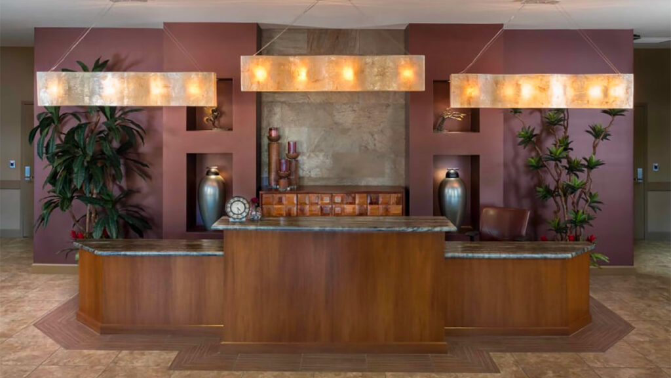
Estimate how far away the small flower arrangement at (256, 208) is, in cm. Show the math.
Endpoints: (255, 197), (255, 220)
True size ≈ 17.3 cm
Size in pixels = 220 - 197 = 23 px
Focal length ≈ 610 px
Distance from the camera = focal length · true size / size in pixels = 610 · 17.3 / 23 = 458.8 cm
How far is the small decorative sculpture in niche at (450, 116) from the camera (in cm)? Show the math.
Endpoints: (435, 130), (465, 113)
True size ≈ 40.5 cm
Size in pixels = √((465 - 435)² + (130 - 113)²) = 34 px
Distance from the camera = focal length · true size / size in pixels = 610 · 40.5 / 34 = 726.6 cm
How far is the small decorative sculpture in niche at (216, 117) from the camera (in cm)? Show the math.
Endpoints: (205, 108), (230, 129)
True size ≈ 38.3 cm
Size in pixels = √((230 - 205)² + (129 - 108)²) = 33 px
Distance from the camera = focal length · true size / size in pixels = 610 · 38.3 / 33 = 708.0 cm
